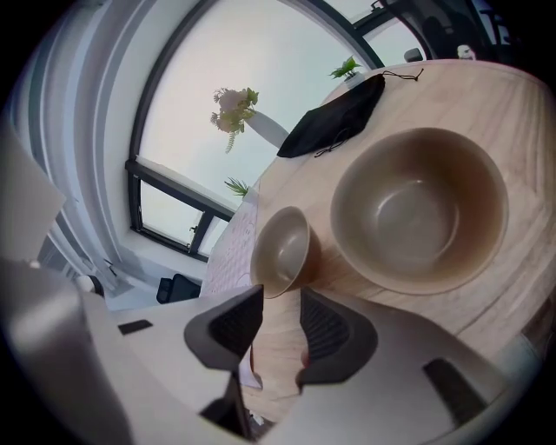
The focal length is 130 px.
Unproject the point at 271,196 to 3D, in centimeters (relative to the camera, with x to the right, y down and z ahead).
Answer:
(-3.1, -7.5, 39.0)

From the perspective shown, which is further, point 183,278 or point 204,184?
point 183,278

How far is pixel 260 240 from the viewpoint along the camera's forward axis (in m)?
0.20

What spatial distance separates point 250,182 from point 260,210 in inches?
28.96

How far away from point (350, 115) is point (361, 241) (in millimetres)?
225

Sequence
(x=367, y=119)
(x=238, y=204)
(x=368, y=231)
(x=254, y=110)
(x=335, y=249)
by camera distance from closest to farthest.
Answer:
1. (x=368, y=231)
2. (x=335, y=249)
3. (x=367, y=119)
4. (x=254, y=110)
5. (x=238, y=204)

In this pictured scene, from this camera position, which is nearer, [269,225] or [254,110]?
[269,225]

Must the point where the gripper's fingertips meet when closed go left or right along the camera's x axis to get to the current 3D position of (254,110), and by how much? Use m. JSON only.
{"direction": "left", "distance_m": 0.090}

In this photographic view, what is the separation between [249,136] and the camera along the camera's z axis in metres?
0.81

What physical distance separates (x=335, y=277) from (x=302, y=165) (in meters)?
0.27

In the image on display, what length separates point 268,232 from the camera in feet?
0.65

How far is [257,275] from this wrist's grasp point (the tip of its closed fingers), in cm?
7.9

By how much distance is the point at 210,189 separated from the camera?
41.95 inches

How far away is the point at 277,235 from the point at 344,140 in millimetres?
217

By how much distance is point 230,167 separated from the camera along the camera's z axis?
0.95m

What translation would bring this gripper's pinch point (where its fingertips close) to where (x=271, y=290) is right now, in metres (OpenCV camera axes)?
(-0.006, 0.032, 0.044)

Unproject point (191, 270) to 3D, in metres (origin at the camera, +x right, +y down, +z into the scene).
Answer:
(-1.165, 0.632, 1.440)

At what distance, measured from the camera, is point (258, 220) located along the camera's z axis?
15.51 inches

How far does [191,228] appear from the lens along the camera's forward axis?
4.367ft

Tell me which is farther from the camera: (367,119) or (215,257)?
(215,257)

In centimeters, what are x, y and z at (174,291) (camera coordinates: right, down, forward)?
(-134.0, 86.9, 124.5)

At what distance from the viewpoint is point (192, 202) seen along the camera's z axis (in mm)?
1023

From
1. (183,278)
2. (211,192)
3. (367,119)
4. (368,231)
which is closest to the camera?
(368,231)

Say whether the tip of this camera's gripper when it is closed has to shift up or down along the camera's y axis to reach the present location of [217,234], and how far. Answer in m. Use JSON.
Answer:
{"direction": "down", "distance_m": 0.089}

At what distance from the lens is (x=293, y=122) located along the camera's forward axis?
0.77 metres

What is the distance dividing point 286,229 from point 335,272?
0.291ft

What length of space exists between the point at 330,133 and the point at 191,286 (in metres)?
1.96
